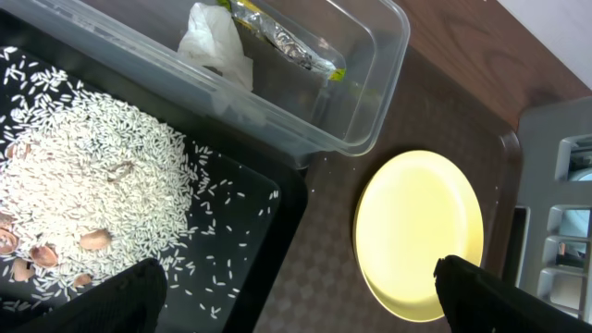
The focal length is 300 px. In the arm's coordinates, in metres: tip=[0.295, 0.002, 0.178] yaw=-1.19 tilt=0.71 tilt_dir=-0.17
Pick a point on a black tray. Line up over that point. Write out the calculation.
Black tray: at (250, 241)
Where the gripper would land: (209, 230)
Gap right in the picture ≈ 0.036 m
Gap up in the picture ≈ -0.011 m
Picture right, in the arm's axes = (cos(yaw), sin(yaw)) = (cos(-1.19), sin(-1.19)) = (0.372, -0.928)
Picture up, in the arm's axes = (-sin(yaw), cos(yaw)) = (0.928, 0.372)
Move = gap right · picture right + gap up · picture up = 0.036 · (0.372, -0.928) + (-0.011) · (0.928, 0.372) = (0.003, -0.037) m
New position = tip + move = (0.295, 0.002) + (0.003, -0.037) = (0.298, -0.035) m
Distance to move = √(0.003² + (-0.037)²) = 0.037 m
Lined up already (within 0.02 m)? 0.037 ≥ 0.02, so no
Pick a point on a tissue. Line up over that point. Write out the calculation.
Tissue: at (215, 45)
Where the gripper would land: (209, 230)
Gap right in the picture ≈ -0.009 m
Gap up in the picture ≈ 0.153 m
Picture right, in the arm's axes = (cos(yaw), sin(yaw)) = (cos(-1.19), sin(-1.19)) = (0.372, -0.928)
Picture up, in the arm's axes = (-sin(yaw), cos(yaw)) = (0.928, 0.372)
Move = gap right · picture right + gap up · picture up = -0.009 · (0.372, -0.928) + 0.153 · (0.928, 0.372) = (0.139, 0.065) m
New position = tip + move = (0.295, 0.002) + (0.139, 0.065) = (0.434, 0.067) m
Distance to move = √(0.139² + 0.065²) = 0.153 m
Lined up already (within 0.02 m)? 0.153 ≥ 0.02, so no
